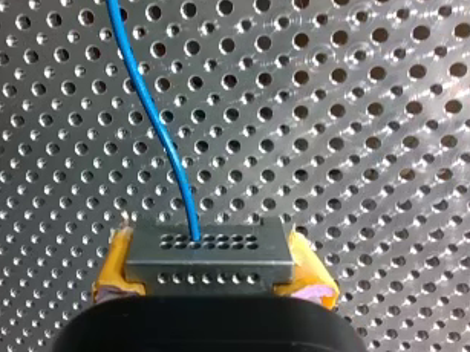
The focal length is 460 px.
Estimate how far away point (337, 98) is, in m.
0.259
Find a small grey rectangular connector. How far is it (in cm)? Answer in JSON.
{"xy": [238, 264], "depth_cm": 11.8}
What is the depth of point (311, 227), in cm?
29.5
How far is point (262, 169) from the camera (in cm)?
28.5
